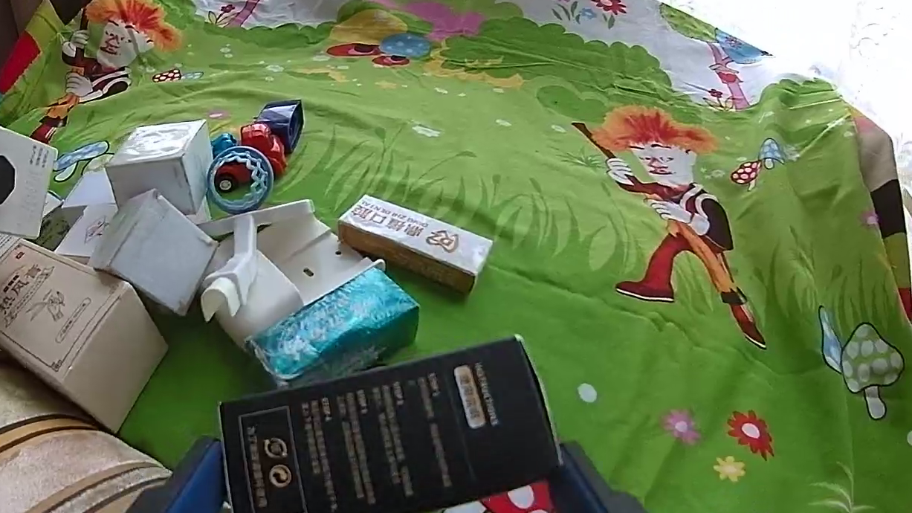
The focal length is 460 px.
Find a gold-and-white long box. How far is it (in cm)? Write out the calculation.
Location: (417, 242)
Edges: (342, 215), (482, 269)
Span in the image = √((482 − 342)² + (269 − 215)²) = 150 px
Physical span ≈ 8.1 cm
Distance from the camera = focal length × physical span ÷ span in the image = 460 × 8.1 ÷ 150 = 24.8 cm
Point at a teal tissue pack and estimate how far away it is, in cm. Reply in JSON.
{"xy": [339, 331], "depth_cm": 18.6}
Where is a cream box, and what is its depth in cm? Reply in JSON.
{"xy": [68, 331], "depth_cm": 15.0}
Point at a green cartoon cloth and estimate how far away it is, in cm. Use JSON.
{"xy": [532, 167], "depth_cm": 32.1}
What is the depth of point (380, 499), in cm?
10.0
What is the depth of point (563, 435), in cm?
18.8
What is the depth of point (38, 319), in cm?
15.2
